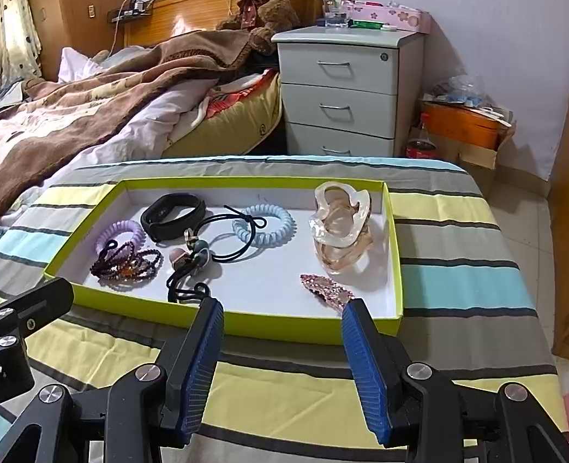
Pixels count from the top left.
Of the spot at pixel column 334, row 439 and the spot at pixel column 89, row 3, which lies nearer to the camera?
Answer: the spot at pixel column 334, row 439
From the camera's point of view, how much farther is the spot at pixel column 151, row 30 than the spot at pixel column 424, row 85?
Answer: 20.9 in
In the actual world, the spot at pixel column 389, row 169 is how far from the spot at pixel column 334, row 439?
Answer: 11.6 in
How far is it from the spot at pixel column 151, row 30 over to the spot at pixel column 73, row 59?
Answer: 20.7 in
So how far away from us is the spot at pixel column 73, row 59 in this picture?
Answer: 61.3 in
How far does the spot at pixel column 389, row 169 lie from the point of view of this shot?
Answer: 14.5 in
